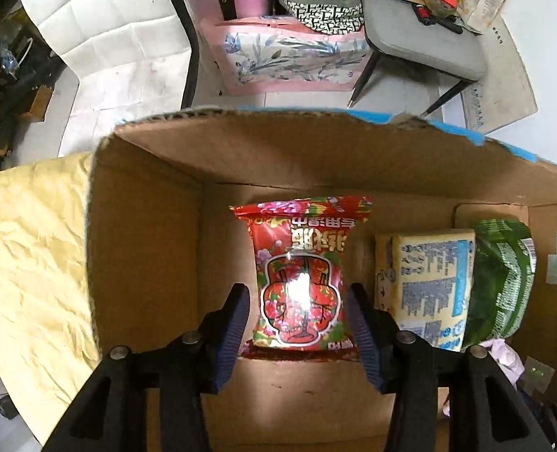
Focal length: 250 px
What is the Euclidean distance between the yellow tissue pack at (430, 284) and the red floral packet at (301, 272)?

Roughly 8.2 cm in a straight line.

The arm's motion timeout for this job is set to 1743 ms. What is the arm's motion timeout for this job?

The arm's motion timeout is 1743 ms.

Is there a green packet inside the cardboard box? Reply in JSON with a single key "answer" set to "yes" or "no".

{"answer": "yes"}

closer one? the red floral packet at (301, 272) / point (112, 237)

Going with point (112, 237).

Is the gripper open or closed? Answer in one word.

Open

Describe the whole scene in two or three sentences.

A view from above shows an open cardboard box holding a shiny red packet, a yellow, white and blue pack, and a green packet. Two black gripper fingers reach in from the bottom of the view. Outside the box there is a grey seat, a light tiled floor and a pale yellow surface.

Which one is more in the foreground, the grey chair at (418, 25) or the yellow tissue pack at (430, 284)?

I'd say the yellow tissue pack.

